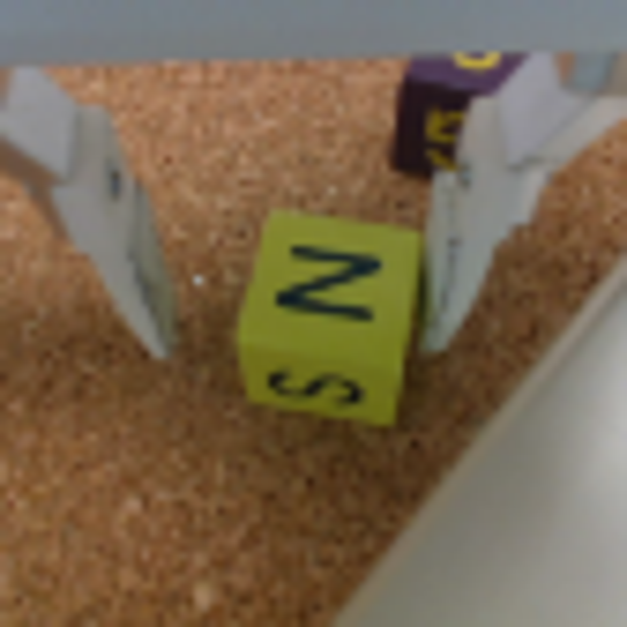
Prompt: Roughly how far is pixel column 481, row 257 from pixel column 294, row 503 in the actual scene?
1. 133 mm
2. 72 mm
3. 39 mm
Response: 2. 72 mm

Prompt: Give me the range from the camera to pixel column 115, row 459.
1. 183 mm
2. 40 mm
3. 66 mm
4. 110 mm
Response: 1. 183 mm

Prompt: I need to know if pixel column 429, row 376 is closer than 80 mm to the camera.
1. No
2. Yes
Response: 1. No

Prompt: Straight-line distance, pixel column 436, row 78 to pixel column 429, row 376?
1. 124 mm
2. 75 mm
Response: 2. 75 mm

